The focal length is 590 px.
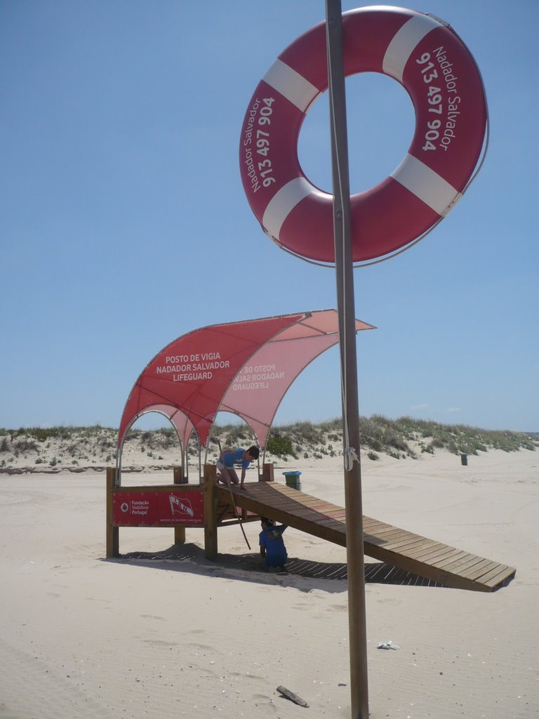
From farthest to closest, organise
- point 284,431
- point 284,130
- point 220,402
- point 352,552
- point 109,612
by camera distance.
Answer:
point 284,431 → point 220,402 → point 109,612 → point 284,130 → point 352,552

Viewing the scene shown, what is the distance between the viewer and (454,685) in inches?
163

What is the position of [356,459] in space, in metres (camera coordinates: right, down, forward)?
(0.54, 0.63, 3.70)

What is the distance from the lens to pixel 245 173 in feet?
15.7

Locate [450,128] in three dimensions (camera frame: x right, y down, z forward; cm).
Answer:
(126, -160, 409)

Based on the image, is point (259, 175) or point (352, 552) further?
point (259, 175)

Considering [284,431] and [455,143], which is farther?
[284,431]

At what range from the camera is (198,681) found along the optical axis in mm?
4180

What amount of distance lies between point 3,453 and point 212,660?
26.2m

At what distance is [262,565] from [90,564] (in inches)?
98.8

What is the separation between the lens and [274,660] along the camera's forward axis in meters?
4.60

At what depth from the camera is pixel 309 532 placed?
8203 mm

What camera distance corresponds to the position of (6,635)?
4.98 m

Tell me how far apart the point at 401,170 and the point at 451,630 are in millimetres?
3996

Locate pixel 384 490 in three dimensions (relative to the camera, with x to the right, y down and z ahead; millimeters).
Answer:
(3722, 4220, 19000)

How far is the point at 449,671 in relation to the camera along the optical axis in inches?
173

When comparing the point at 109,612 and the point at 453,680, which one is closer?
the point at 453,680

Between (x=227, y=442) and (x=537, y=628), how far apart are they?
84.9 feet

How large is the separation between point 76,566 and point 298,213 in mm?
6227

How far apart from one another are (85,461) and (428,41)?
25.9 metres

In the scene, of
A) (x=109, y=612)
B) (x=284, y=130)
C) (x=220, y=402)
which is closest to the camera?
(x=284, y=130)

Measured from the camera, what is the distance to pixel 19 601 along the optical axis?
6043mm

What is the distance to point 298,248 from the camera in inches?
177
